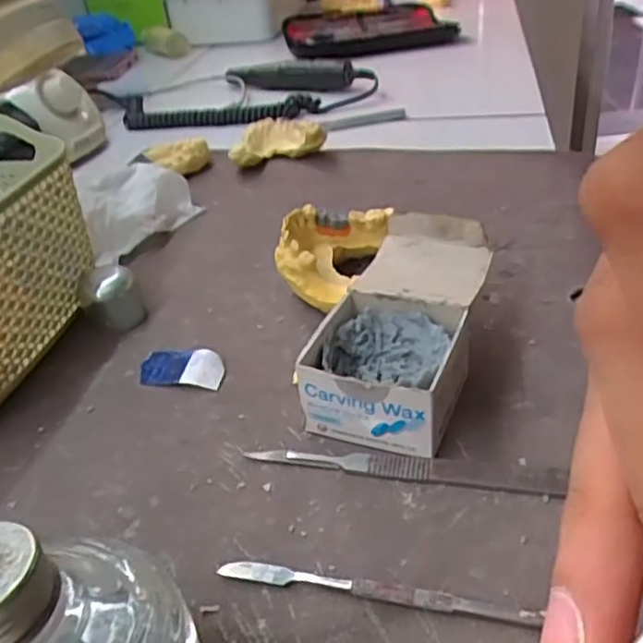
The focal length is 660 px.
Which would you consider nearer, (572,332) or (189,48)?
(572,332)

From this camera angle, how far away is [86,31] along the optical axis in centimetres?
80.7

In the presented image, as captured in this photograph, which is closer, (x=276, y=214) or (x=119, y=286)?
(x=119, y=286)

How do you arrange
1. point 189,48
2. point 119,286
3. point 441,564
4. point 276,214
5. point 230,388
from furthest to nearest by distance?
1. point 189,48
2. point 276,214
3. point 119,286
4. point 230,388
5. point 441,564

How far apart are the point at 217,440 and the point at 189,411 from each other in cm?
2.3

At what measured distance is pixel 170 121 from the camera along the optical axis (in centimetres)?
60.4

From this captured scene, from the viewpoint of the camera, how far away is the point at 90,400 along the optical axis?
0.299 m

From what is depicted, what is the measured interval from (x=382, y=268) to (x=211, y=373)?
0.093 m

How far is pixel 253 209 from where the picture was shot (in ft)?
1.469

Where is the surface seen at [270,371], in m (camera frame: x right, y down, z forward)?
(-0.024, 0.023, 0.303)

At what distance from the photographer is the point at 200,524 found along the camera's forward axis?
0.237 meters

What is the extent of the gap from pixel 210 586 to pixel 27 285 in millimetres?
167

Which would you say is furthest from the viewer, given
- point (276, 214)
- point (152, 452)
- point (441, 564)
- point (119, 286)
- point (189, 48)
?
point (189, 48)

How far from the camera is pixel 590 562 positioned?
0.306ft

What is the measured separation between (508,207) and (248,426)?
0.761ft

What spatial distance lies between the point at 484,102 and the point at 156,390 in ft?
3.232

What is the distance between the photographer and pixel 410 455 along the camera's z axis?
0.822 ft

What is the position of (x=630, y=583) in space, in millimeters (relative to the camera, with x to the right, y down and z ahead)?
(43, 36, 91)

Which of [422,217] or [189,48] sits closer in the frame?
[422,217]

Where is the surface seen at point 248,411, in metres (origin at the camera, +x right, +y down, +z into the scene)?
(-0.031, 0.039, 0.282)

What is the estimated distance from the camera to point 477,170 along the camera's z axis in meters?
0.467

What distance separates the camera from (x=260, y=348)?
318 millimetres

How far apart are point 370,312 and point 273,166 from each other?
259mm
